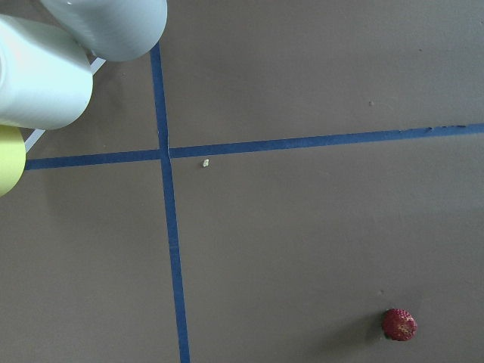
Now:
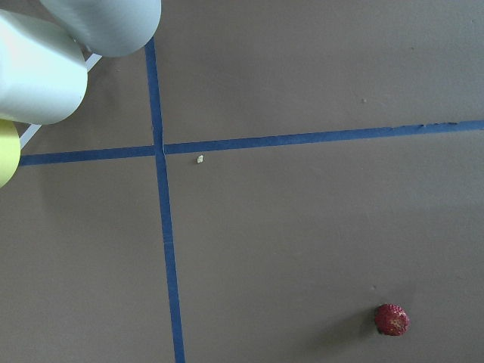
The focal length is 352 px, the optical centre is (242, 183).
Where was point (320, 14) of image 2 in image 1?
[326, 16]
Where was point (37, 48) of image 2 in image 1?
[42, 54]
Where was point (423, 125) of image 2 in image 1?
[432, 128]
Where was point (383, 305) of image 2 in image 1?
[391, 309]
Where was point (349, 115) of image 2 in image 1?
[356, 118]
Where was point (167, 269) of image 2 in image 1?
[172, 274]
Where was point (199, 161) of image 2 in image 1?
[204, 165]
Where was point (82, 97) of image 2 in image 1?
[87, 101]
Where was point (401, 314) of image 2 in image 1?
[408, 320]
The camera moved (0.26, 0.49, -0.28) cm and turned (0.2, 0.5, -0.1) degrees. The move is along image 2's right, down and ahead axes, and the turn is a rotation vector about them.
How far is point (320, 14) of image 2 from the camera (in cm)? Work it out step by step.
Same point in image 1: (326, 16)
Lens distortion: small
With the camera's turn undone = (326, 16) rotated by (-0.2, -0.5, 0.1) degrees = (323, 18)
Shift in y = 18 - 14 = 4 px, too small to triangulate
Estimated depth: about 34.2 cm
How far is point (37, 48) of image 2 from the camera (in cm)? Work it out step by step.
Same point in image 1: (42, 54)
Lens distortion: small
With the camera's turn undone = (42, 54) rotated by (-0.2, -0.5, 0.1) degrees = (38, 54)
Shift in y = 54 - 48 = 6 px, too small to triangulate
Estimated depth: about 21.0 cm
